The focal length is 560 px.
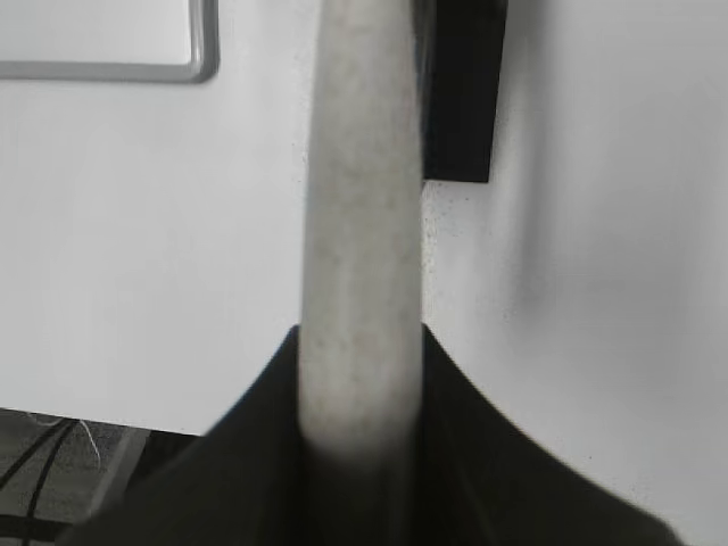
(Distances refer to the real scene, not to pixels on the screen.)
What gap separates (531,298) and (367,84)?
0.703 feet

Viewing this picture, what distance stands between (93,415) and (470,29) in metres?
0.304

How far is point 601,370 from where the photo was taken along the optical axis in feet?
0.946

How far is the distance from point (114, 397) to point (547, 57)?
11.87 inches

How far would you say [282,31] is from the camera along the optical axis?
0.882 ft

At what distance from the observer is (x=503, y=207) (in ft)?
0.902

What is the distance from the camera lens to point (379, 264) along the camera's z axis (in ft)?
0.296

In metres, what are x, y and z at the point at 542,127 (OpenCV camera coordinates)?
(0.082, -0.058, 0.263)

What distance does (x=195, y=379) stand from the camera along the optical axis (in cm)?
32.4

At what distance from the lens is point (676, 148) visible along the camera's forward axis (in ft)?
0.842

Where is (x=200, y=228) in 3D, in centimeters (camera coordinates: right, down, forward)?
(-8.9, -1.3, 30.0)

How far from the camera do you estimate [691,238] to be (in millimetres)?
266

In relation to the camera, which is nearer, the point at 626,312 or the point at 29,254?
the point at 626,312

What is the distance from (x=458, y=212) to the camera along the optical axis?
27.9 centimetres

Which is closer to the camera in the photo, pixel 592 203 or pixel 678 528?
pixel 592 203

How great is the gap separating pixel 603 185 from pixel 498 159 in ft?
0.165

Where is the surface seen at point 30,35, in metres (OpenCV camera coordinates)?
(-0.168, -0.108, 0.281)

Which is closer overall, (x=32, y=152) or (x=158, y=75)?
(x=158, y=75)

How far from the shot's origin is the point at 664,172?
0.260 meters

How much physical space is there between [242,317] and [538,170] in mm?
174

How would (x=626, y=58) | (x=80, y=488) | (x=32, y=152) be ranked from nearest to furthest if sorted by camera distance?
1. (x=626, y=58)
2. (x=32, y=152)
3. (x=80, y=488)

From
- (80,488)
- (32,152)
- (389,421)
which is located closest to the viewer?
(389,421)

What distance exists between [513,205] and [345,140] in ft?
0.643
